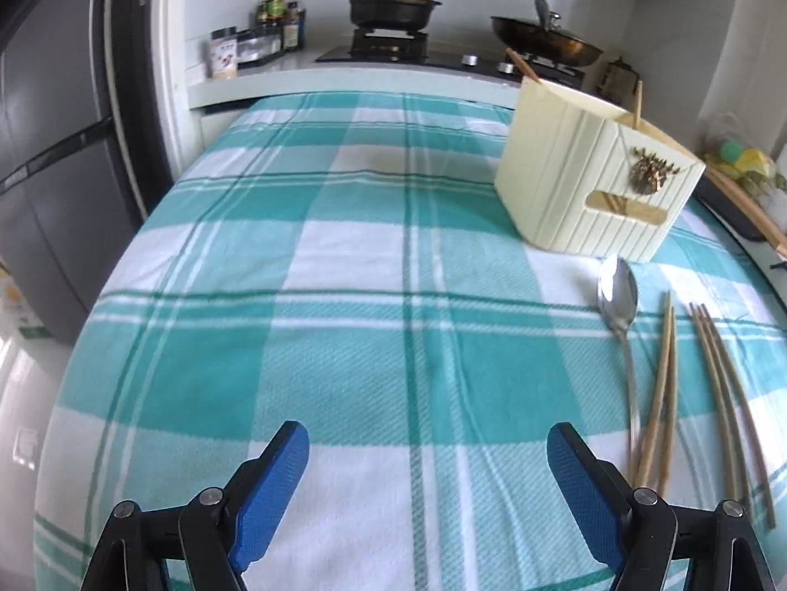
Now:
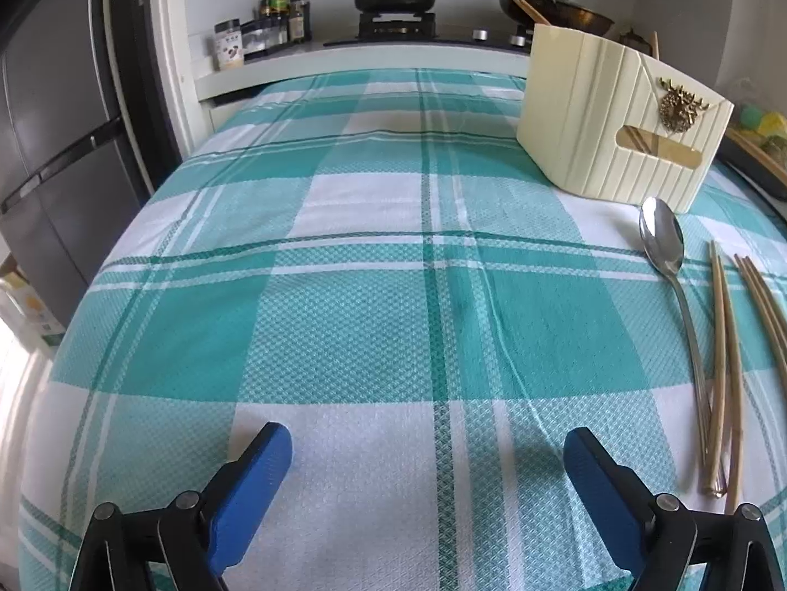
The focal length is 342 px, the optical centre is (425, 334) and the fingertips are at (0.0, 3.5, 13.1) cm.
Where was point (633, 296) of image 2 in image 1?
[582, 353]
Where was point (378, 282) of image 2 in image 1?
[365, 340]
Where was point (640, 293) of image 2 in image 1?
[589, 349]
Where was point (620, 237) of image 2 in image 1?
[578, 295]
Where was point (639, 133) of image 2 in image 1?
[608, 196]
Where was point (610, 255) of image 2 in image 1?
[566, 313]
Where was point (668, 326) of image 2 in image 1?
[610, 379]
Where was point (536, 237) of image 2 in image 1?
[501, 297]
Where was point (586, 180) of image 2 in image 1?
[554, 236]
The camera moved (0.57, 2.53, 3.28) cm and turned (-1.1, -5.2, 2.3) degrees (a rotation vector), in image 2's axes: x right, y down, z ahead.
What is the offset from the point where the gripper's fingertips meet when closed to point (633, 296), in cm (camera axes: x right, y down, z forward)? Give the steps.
Same point in image 1: (582, 353)
Lens distortion: too large to triangulate
Depth ≈ 16.7 cm
Right of the camera ≈ 11.7 cm
Down from the camera ≈ -2.1 cm
Offset = (right, down, depth) - fingertips = (11.7, -2.1, 16.7) - (0.0, 3.5, 13.1) = (11.7, -5.6, 3.6) cm
Between the fingers? no
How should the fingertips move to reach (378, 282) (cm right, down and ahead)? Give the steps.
Same point in image 1: (365, 340)
Lens distortion: small
Without the rotation = (365, 340) rotated by (1.1, 5.2, -2.3) degrees = (397, 335)
Parallax in y = 335 - 282 = 53 px
Pixels from centre = 335 - 334 = 1 px
Depth = (focal length · move down - pixels from centre · move ahead) / parallax = (342 · 2.53 - 1 · 3.28) / 53 = (865.26 - 3.28) / 53 = 861.98 / 53 = 16.3 cm
Right of the camera = (x - centre x) · depth / focal length = (378 - 425) · 16.3 / 342 = -2.2 cm
Down from the camera = (y - centre y) · depth / focal length = (282 - 334) · 16.3 / 342 = -2.5 cm
Offset = (right, down, depth) - fingertips = (-2.2, -2.5, 16.3) - (0.0, 3.5, 13.1) = (-2.2, -6.0, 3.2) cm
Between the fingers? no
